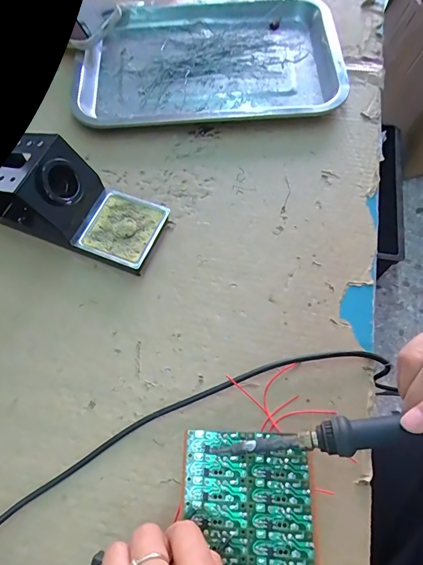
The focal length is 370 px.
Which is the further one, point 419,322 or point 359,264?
point 419,322

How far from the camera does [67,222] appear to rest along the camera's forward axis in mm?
337

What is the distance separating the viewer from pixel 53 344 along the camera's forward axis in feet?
1.056

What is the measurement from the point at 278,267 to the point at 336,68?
253mm

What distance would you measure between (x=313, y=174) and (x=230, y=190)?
88mm

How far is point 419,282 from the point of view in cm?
114.8

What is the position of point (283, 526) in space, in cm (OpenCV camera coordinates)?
(5.0, 17.0, 24.7)

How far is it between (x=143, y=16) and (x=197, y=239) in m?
0.344

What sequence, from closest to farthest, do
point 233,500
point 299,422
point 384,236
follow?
point 233,500
point 299,422
point 384,236

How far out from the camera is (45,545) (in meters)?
0.255

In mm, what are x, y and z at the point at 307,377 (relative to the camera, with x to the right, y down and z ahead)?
(79, 79, 300)

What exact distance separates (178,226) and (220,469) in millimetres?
224

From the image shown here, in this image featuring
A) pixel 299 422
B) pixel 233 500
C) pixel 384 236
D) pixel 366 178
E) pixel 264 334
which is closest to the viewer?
pixel 233 500

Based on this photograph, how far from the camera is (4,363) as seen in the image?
317mm

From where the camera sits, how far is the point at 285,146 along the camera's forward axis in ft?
1.328

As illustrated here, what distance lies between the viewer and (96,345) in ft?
1.047

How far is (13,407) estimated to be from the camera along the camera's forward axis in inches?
11.71

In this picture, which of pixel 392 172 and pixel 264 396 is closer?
pixel 264 396

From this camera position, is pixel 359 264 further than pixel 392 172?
No

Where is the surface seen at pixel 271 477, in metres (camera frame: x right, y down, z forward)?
(0.044, 0.142, 0.261)

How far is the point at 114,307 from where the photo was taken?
33.4cm

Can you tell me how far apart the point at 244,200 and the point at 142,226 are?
0.353 ft

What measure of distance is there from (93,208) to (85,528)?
0.273 m
